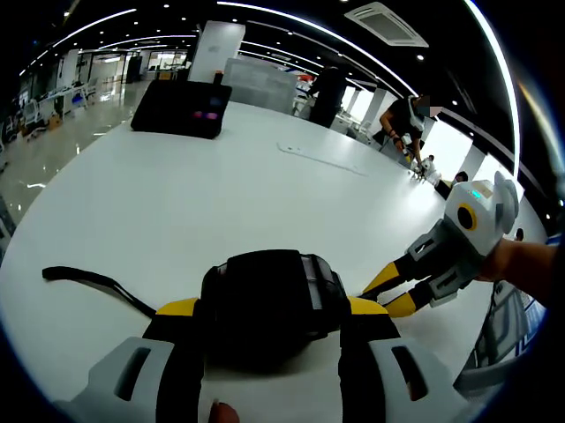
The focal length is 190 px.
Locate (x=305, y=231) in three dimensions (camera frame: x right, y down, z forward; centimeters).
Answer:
(3.9, 2.4, 24.8)

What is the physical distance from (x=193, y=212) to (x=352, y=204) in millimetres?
291

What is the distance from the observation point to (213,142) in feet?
1.243

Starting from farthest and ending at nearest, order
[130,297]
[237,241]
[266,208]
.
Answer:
1. [266,208]
2. [237,241]
3. [130,297]

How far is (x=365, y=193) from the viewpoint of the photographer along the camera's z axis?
0.432 metres

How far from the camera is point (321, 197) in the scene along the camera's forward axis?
33.2 centimetres

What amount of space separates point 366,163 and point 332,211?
522 millimetres

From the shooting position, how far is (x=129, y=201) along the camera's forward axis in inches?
7.37

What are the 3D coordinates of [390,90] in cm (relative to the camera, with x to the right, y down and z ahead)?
(356.1, -387.8, 406.6)

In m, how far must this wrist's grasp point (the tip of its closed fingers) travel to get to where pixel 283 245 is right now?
0.104

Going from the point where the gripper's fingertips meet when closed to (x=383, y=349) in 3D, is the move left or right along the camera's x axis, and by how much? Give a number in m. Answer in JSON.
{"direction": "right", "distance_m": 0.039}

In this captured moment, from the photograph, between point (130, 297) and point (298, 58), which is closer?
point (130, 297)

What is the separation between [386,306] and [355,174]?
0.433 meters

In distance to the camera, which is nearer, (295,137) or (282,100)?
(295,137)

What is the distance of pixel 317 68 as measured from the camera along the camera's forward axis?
467.9 centimetres

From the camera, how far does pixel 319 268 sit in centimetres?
9.2

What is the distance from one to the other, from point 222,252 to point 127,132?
0.422 m

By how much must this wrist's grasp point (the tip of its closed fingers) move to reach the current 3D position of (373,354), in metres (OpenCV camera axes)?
(0.033, -0.005, -0.067)

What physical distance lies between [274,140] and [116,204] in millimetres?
431

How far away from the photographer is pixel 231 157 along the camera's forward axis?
13.66 inches

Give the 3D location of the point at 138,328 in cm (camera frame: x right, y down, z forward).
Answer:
(-10.8, 8.9, 9.3)

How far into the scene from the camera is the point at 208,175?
0.908ft

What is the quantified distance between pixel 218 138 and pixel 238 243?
12.13 inches

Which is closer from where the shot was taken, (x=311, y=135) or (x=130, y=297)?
(x=130, y=297)

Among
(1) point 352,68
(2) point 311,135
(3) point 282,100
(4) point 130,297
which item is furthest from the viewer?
(1) point 352,68

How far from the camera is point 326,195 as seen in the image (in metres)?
0.346

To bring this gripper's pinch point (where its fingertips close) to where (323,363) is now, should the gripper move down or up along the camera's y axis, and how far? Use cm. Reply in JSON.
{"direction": "down", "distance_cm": 7.4}
